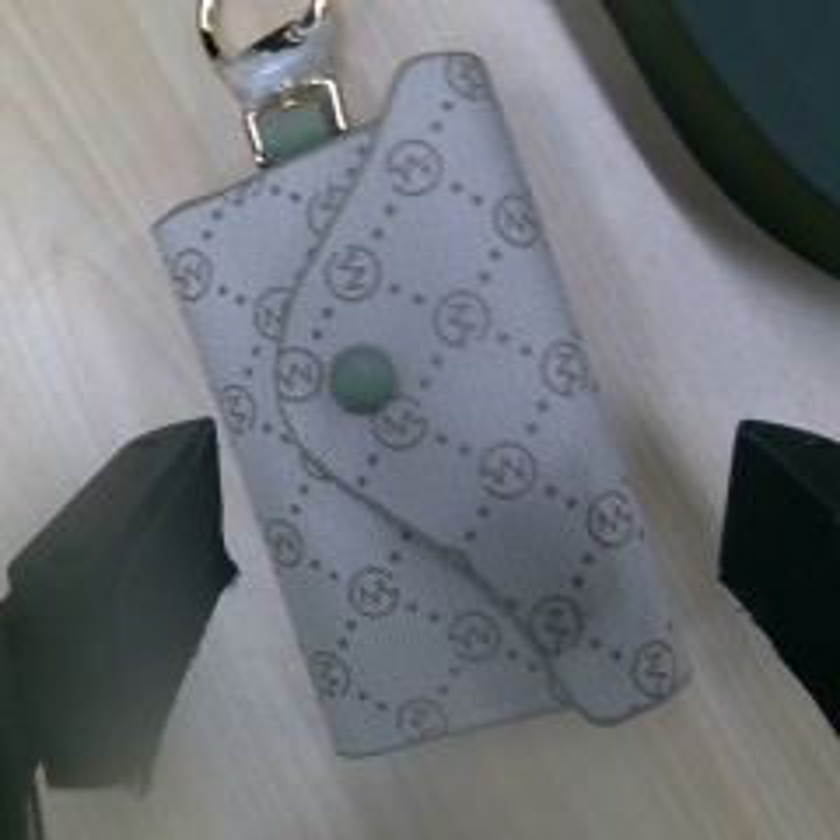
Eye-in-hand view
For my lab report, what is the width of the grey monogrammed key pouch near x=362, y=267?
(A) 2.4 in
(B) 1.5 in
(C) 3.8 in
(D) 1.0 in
A

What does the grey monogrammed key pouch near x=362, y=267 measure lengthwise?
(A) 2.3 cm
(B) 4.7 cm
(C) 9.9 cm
C

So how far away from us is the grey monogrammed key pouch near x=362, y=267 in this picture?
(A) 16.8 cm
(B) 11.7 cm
B

